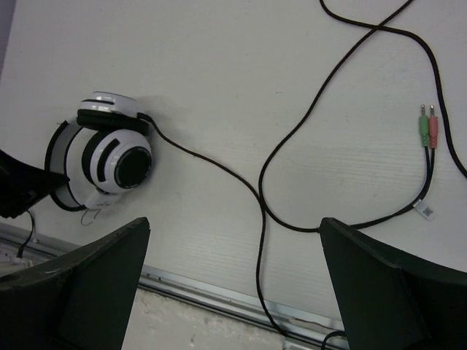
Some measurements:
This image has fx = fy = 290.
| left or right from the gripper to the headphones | Left. |
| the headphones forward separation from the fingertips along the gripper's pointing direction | 19 cm. |
